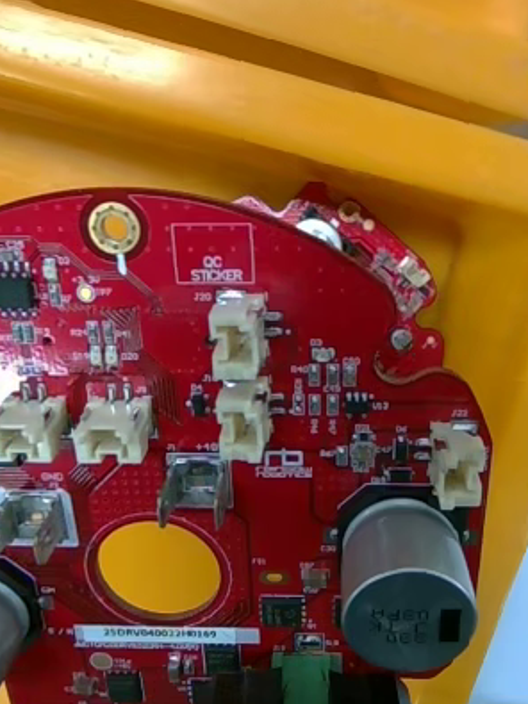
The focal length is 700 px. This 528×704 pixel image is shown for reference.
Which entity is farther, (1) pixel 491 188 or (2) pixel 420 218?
(2) pixel 420 218

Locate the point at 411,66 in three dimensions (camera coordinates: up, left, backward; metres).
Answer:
(0.058, -0.030, -0.141)

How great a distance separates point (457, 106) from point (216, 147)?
2.38 inches

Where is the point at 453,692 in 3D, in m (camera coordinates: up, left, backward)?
(-0.090, -0.050, -0.180)

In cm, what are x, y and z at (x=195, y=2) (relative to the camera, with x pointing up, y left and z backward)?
(6.8, 1.3, -13.7)

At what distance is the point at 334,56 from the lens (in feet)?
0.46

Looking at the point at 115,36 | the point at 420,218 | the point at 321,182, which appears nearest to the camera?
the point at 115,36

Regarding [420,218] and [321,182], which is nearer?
[321,182]

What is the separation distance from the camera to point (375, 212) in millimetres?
201

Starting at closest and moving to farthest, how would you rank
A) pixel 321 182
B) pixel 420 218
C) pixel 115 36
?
1. pixel 115 36
2. pixel 321 182
3. pixel 420 218

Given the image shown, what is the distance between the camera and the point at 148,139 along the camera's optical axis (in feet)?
0.64

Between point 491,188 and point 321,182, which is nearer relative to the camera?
point 491,188

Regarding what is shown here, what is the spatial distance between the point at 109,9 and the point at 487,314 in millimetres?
116

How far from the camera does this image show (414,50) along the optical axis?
0.462ft

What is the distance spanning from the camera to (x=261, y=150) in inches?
6.23

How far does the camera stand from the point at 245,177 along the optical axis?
0.655 ft

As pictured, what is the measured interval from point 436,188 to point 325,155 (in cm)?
2.5

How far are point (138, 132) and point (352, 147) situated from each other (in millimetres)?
67

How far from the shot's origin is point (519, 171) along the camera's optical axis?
0.481ft

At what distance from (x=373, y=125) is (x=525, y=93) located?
0.03 m

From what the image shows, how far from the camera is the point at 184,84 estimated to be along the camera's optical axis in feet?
0.46

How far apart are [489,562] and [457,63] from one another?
4.59 inches

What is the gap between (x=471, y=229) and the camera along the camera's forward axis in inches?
7.82
